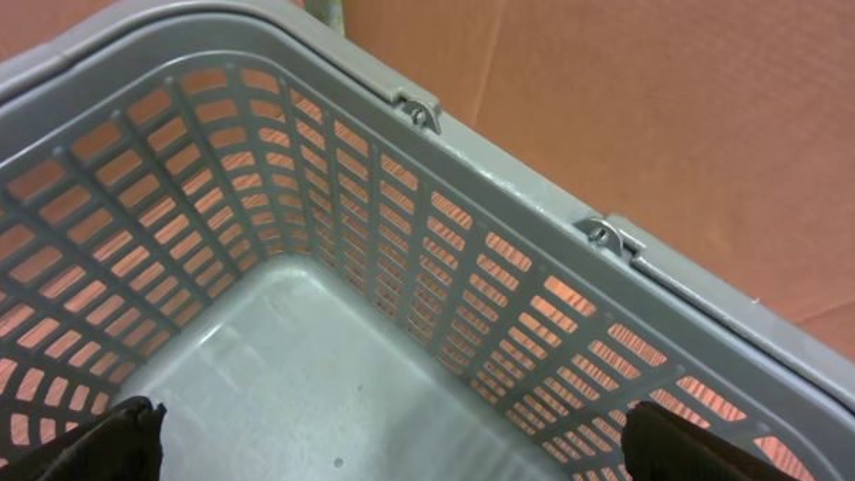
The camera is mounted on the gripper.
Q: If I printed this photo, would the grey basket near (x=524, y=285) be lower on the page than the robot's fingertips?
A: No.
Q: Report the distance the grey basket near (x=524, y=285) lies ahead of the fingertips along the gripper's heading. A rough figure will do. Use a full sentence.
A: The forward distance from the fingertips along the approach axis to the grey basket near (x=524, y=285) is 14 cm.
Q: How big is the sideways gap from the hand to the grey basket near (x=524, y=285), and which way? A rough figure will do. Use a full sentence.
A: The lateral move that lines the hand up with the grey basket near (x=524, y=285) is 6 cm to the right.
